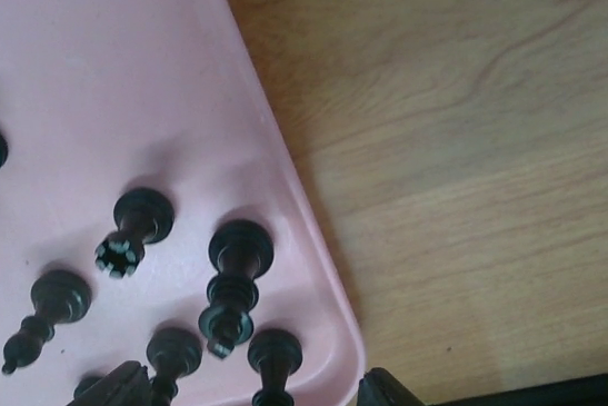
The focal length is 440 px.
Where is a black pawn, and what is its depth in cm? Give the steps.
Position in the image: (60, 296)
Endpoints: (3, 350), (82, 279)
Size in the image = √((82 - 3)² + (350 - 279)²) = 106 px
Actual size ≈ 3.2 cm
Distance = focal length · actual size / size in the image = 440 · 3.2 / 106 = 13.3 cm
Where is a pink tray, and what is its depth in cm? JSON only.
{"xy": [115, 79], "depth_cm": 11.3}
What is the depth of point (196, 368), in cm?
15.2
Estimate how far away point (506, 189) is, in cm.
12.1
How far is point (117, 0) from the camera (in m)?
0.104
